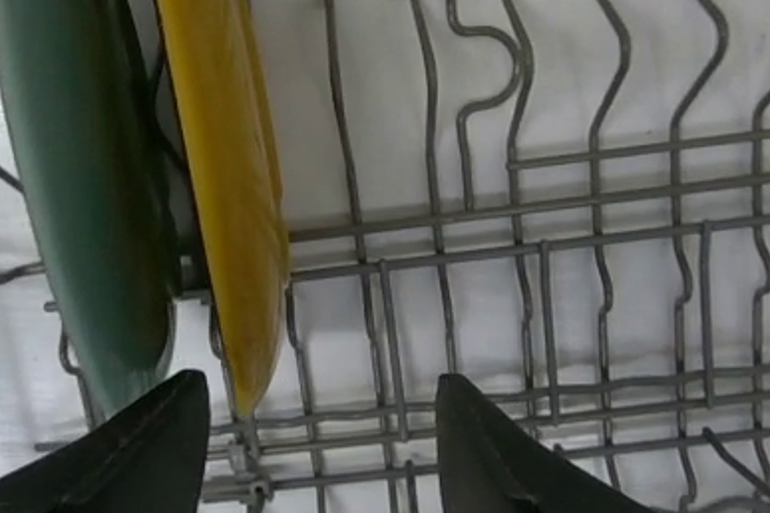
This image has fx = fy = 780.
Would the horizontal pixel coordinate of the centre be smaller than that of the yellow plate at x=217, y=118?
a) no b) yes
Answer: a)
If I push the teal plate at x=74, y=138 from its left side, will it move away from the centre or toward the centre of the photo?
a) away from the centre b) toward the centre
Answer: b)
